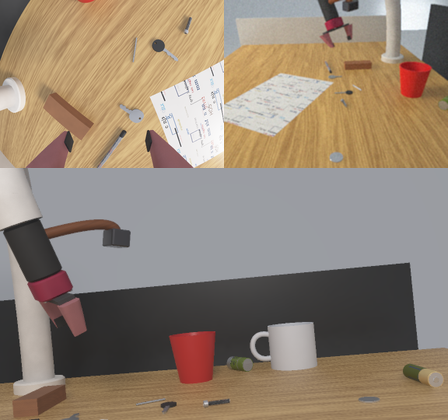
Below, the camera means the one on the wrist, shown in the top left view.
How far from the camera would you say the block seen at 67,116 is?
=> 22.3cm, roughly.
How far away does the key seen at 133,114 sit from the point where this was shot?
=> Its depth is about 22.2cm.
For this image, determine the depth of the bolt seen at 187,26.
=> 18.3cm from the camera.
